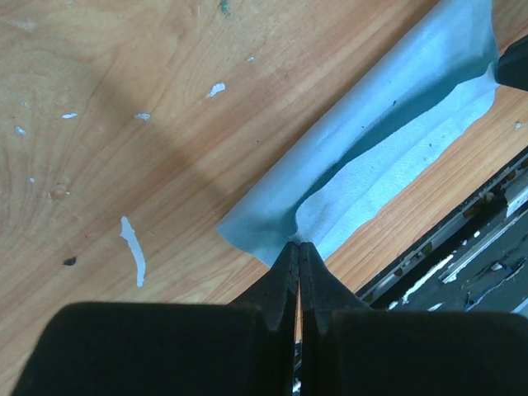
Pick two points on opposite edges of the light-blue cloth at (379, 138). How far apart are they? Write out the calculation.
Physical span ~ 14.0 cm
Edge pixels: (259, 258), (492, 27)
Span in pixels = sqrt((492 - 259)**2 + (258 - 27)**2) = 328 px
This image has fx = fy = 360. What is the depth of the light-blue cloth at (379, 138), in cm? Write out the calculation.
Distance = focal length * physical span / span in pixels = 360 * 14.0 / 328 = 15.4 cm
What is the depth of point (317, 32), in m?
0.128
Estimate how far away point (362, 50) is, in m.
0.138
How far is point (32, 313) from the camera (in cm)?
13.5
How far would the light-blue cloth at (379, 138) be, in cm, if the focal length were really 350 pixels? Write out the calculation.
Distance = focal length * physical span / span in pixels = 350 * 14.0 / 328 = 14.9 cm
